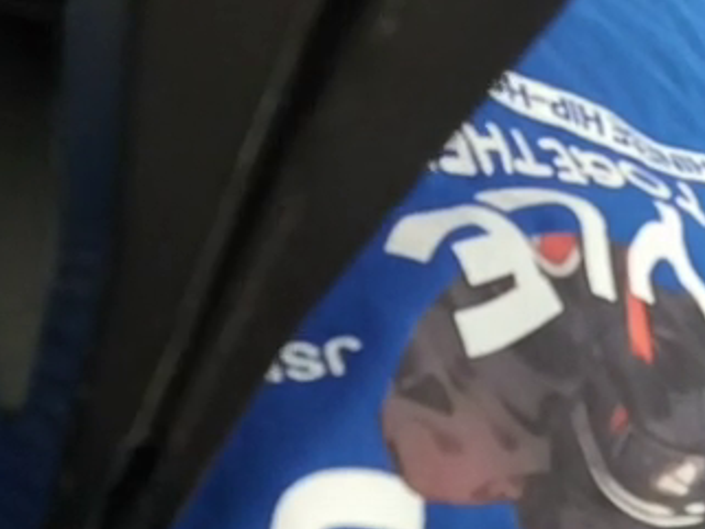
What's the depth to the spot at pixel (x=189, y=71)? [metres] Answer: ~0.078 m
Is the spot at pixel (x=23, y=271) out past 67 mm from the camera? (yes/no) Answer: Yes
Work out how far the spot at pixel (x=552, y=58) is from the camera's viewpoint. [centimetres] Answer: ~26.4 cm
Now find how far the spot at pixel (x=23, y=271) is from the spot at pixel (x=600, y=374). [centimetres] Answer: ~12.0 cm
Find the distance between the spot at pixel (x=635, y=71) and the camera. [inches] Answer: ~11.4 in
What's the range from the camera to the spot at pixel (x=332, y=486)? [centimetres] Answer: ~14.3 cm
